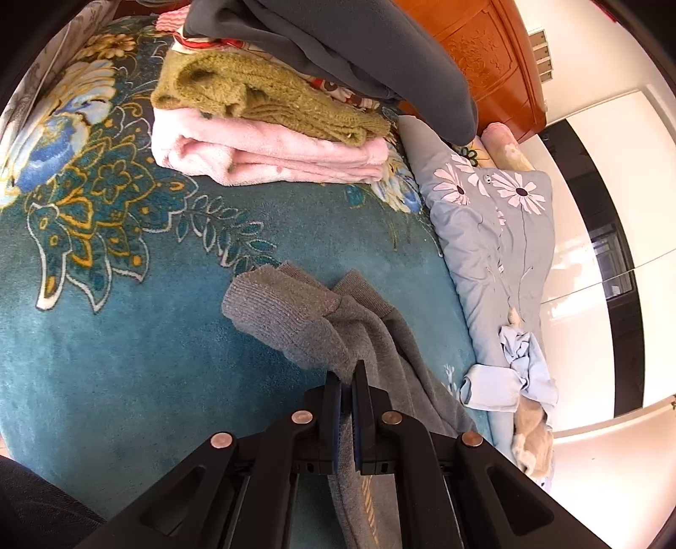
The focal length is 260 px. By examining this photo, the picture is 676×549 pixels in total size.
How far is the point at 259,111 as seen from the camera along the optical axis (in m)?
0.168

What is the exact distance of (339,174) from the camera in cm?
31.2

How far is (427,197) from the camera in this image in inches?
19.07

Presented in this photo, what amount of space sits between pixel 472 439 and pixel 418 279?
13.52 inches

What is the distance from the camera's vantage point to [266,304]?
0.120m

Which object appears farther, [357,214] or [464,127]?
[357,214]

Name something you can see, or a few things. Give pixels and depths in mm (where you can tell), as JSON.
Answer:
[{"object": "teal floral blanket", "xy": [127, 338], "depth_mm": 121}, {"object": "grey sweatshirt", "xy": [321, 325]}, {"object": "orange wooden headboard", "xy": [486, 55]}, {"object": "pale blue floral quilt", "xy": [499, 237], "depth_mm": 612}]

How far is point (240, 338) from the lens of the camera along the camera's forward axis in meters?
0.180

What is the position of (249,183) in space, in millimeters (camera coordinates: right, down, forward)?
(-89, -109, 223)

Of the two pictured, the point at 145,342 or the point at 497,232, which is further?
the point at 497,232

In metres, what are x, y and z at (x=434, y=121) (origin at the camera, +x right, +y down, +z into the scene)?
(0.098, -0.187, 0.219)

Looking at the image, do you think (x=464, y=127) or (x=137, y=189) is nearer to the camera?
(x=137, y=189)

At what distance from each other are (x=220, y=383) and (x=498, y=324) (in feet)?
1.775

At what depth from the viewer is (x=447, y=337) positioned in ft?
1.335

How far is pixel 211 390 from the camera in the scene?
0.153m

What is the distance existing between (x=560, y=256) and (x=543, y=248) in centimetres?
75.6

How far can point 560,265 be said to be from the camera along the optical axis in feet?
4.021

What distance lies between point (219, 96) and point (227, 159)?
6.8 centimetres
